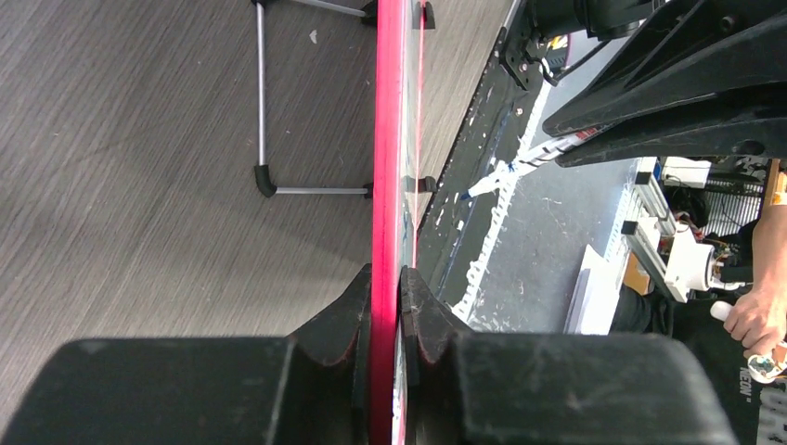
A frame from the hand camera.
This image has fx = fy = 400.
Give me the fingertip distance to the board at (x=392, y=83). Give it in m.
Close to 0.075 m.
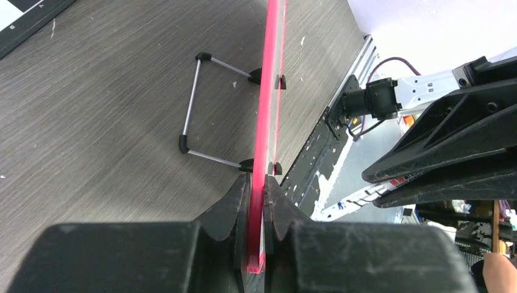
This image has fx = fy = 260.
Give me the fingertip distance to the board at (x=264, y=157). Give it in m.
Close to 0.023 m.
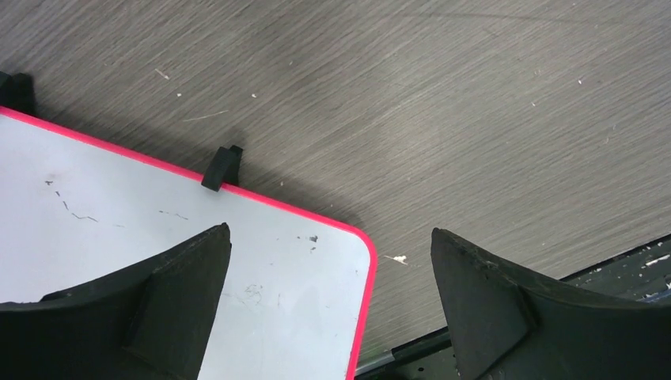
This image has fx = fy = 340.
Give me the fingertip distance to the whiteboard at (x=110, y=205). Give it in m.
Close to 0.174 m.
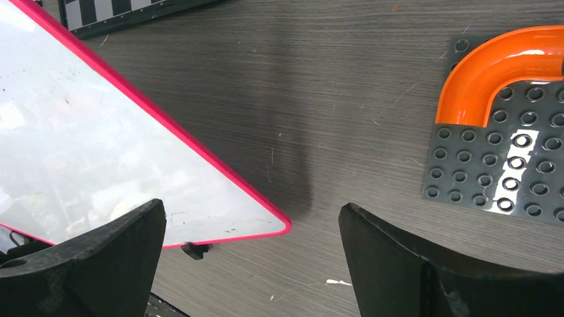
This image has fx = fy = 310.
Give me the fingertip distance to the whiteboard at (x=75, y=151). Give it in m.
Close to 0.163 m.
